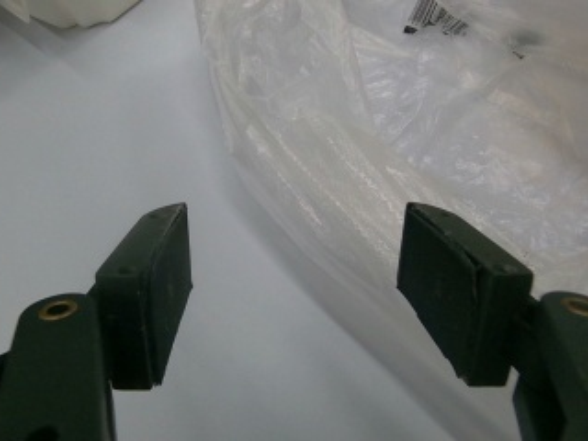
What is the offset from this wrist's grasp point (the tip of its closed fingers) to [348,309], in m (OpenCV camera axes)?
(0.019, 0.029, 0.049)

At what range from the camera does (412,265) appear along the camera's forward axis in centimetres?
9.7

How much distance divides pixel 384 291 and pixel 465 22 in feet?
0.525

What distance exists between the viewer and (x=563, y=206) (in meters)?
0.167

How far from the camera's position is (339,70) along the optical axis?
18.5 centimetres

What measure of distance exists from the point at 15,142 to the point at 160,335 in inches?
9.77

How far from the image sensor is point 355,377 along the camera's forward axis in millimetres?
149

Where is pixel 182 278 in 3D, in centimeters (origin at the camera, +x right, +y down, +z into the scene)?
(-2.7, 1.4, 9.6)

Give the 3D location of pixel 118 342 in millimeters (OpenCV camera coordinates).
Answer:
(-31, 22, 69)

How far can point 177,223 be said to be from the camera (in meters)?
0.092

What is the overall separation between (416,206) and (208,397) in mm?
111

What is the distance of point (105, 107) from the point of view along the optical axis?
0.253 metres

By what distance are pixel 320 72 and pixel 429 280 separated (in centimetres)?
12.9

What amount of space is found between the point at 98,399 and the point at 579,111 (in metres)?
0.218

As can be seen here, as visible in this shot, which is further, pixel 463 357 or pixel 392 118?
pixel 392 118

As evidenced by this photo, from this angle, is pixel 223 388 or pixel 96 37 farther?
pixel 96 37

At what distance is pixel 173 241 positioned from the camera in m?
0.089

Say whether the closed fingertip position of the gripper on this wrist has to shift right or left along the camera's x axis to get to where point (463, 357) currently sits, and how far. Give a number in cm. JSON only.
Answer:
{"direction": "right", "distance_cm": 3.0}

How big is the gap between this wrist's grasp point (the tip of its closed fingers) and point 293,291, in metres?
0.062

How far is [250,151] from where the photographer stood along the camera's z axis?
16.0 centimetres

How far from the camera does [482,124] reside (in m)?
0.194

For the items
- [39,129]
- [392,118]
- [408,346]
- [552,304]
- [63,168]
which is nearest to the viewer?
[552,304]

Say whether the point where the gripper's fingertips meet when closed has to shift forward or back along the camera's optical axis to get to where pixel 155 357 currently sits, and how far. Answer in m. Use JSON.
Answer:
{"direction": "back", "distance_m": 0.040}

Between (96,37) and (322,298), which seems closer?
(322,298)

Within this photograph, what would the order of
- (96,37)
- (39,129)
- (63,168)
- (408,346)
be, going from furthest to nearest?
(96,37)
(39,129)
(63,168)
(408,346)

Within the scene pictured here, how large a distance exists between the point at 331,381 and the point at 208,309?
6.0cm

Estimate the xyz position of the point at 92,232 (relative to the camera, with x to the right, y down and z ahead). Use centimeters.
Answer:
(-10.6, 0.6, 20.5)
